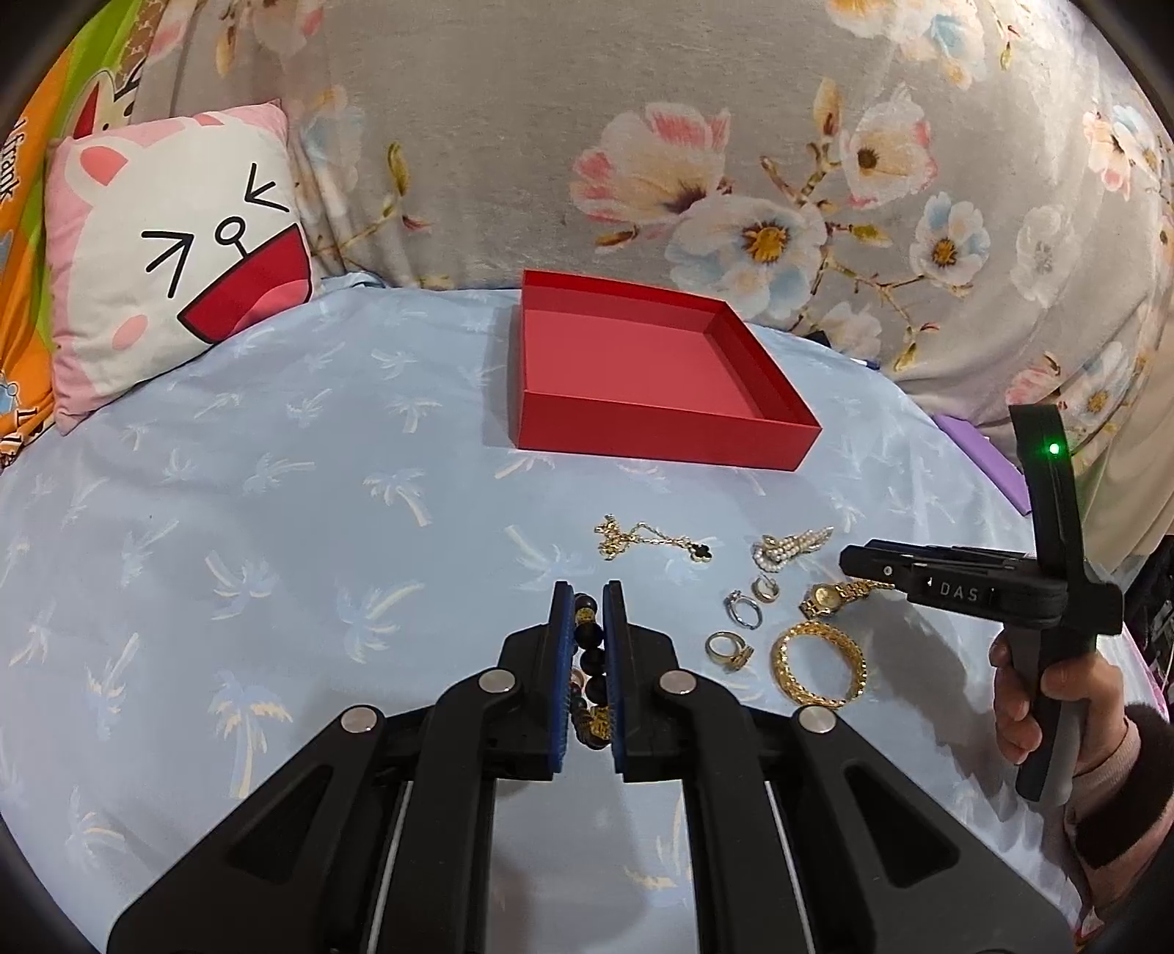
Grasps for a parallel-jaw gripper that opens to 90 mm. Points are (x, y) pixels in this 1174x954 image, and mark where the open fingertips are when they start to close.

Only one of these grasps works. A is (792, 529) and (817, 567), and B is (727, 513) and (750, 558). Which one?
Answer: A

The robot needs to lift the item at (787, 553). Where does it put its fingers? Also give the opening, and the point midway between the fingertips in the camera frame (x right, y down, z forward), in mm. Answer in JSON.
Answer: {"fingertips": [[791, 531], [814, 564]], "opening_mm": 31, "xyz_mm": [147, 49, 281]}

